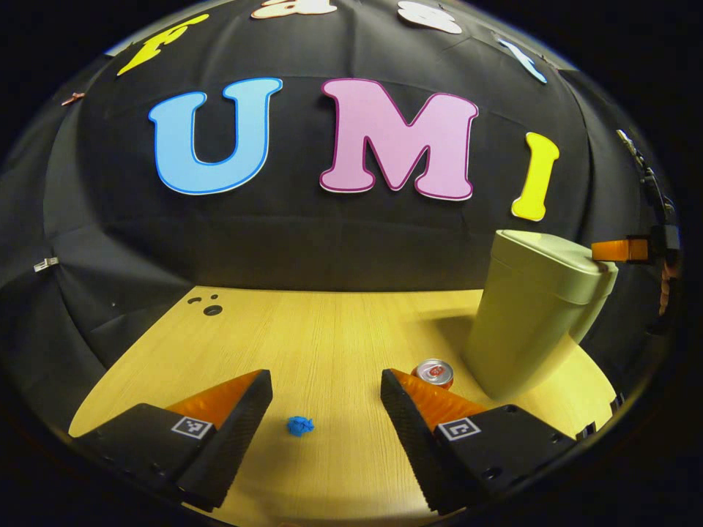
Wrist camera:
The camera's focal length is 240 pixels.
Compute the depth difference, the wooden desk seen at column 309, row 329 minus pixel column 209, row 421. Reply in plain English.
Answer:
Approximately 17.2 inches.
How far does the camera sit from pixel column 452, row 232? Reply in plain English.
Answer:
Roughly 22.2 inches from the viewpoint.
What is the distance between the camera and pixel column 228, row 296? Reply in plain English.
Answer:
Somewhere near 23.4 inches.
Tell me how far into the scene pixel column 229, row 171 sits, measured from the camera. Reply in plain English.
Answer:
Roughly 17.0 inches.
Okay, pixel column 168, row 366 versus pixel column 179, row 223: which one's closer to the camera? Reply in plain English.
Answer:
Pixel column 168, row 366 is closer.
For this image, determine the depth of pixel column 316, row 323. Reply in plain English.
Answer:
Looks like 20.7 inches.
